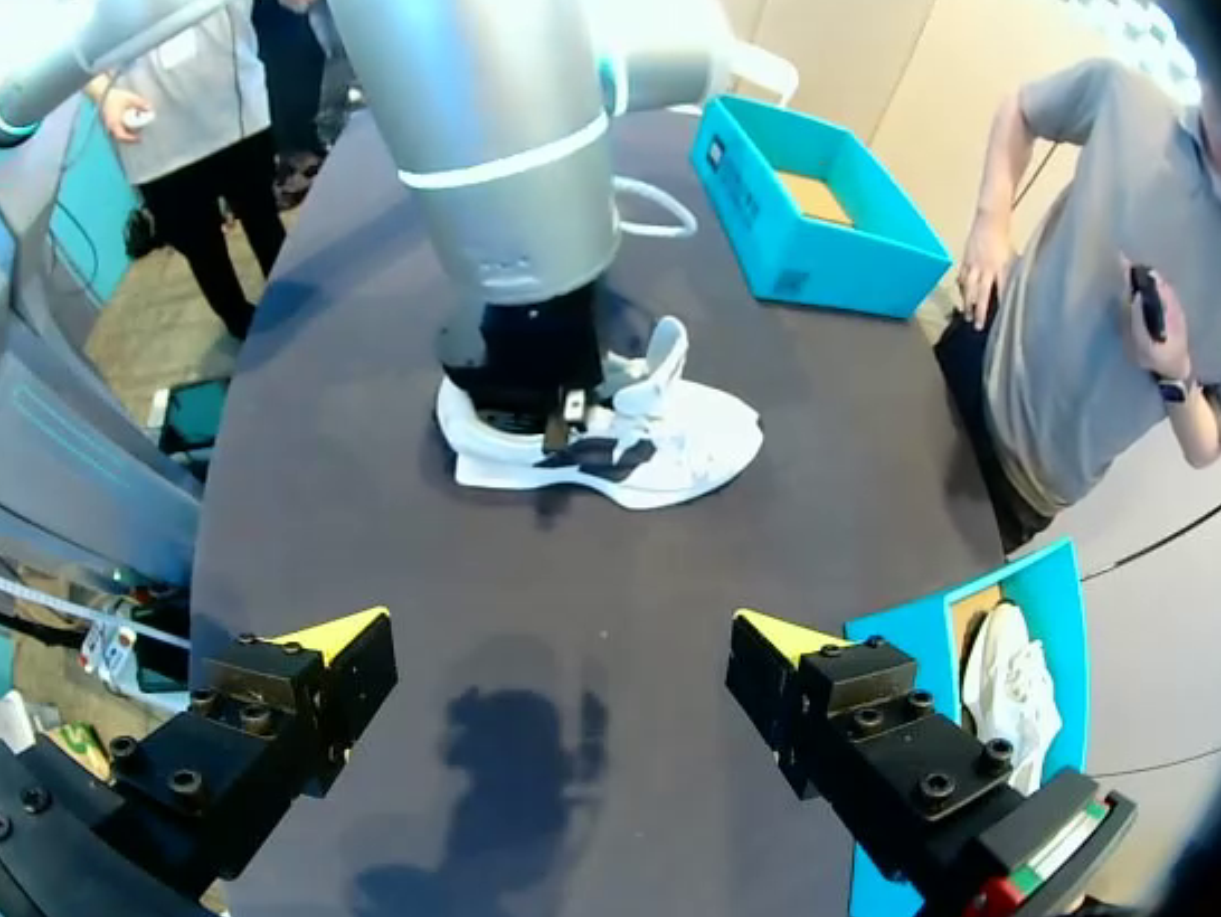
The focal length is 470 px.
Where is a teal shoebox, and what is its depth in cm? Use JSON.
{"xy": [877, 265], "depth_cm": 48.3}
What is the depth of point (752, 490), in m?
0.441
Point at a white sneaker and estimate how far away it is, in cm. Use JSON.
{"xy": [674, 439], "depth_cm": 38.3}
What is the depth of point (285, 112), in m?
1.472
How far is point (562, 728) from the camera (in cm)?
33.6
